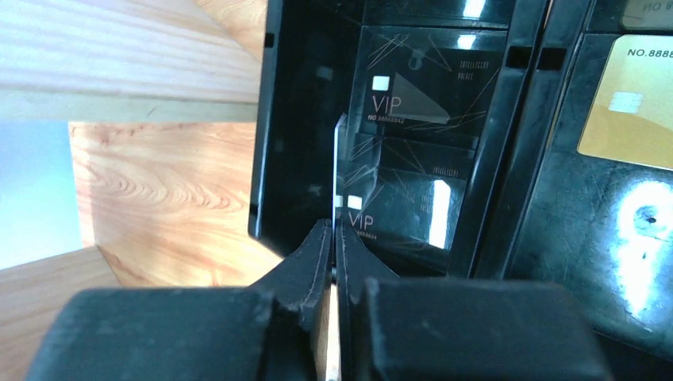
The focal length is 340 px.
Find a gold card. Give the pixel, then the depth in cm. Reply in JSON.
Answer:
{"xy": [627, 103], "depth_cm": 15.6}

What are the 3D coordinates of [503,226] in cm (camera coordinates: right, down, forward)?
(6.3, 1.4, 12.6)

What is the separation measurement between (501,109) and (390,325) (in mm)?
111

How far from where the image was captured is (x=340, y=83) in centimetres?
21.5

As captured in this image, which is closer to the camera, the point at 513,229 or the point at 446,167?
the point at 513,229

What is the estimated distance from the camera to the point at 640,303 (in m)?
0.165

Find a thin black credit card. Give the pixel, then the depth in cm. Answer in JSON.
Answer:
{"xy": [339, 159], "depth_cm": 24.2}

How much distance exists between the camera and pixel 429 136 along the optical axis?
0.207 meters

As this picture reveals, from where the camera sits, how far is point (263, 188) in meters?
0.185

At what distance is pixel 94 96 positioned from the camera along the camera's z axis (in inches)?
5.45

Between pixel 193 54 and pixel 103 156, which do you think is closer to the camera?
pixel 193 54

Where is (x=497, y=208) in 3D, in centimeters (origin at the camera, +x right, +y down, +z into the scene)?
(6.1, 0.7, 12.6)

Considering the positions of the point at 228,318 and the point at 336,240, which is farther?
the point at 336,240

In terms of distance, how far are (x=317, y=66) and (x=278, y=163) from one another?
0.059 m

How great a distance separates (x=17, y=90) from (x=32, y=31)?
0.042 metres

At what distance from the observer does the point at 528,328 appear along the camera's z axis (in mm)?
31

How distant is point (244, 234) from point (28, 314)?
30.9 centimetres

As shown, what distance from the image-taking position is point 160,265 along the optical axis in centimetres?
40.7

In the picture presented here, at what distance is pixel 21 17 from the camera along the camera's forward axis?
143 millimetres
